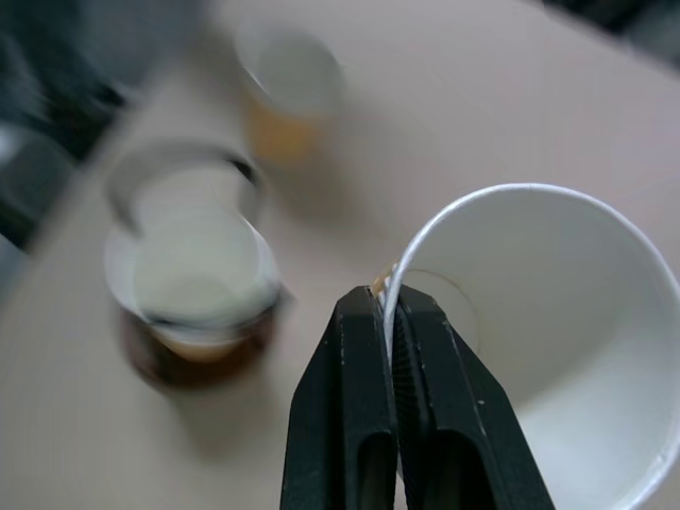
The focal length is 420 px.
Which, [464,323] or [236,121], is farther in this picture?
[236,121]

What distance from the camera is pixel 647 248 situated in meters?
0.087

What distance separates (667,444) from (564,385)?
29mm

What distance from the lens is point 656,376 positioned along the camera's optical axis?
0.092 m

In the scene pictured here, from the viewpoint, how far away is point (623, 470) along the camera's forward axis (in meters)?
0.087

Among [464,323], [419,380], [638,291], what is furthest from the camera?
[464,323]

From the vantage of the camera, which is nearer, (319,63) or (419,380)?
(419,380)

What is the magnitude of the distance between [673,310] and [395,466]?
7.3 centimetres

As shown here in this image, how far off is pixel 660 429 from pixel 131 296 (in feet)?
0.641

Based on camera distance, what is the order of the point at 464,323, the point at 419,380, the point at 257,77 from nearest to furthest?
the point at 419,380
the point at 464,323
the point at 257,77

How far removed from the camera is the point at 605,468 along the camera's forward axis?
90 mm

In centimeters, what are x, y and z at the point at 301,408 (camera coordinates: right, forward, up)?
(-0.5, 6.4, -2.4)

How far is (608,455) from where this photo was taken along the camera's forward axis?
0.301 ft

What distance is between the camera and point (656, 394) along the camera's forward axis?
3.57 inches

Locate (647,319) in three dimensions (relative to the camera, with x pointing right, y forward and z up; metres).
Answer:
(0.071, 0.094, -0.015)

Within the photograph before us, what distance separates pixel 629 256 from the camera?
0.091 metres

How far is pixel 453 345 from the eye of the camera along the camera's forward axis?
0.069 m

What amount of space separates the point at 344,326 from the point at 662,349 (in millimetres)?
74

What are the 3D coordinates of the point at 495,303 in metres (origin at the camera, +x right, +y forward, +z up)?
(0.052, 0.136, -0.016)

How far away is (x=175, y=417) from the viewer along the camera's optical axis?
26.2 cm
